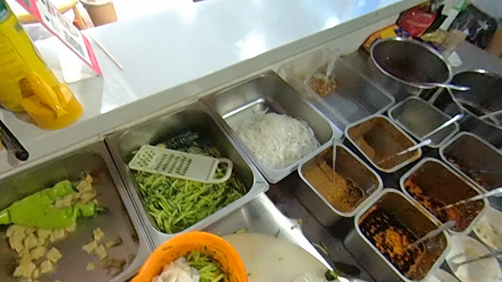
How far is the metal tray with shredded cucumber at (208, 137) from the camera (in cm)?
64.2
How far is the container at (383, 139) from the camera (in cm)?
70.6
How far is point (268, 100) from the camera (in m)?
0.70
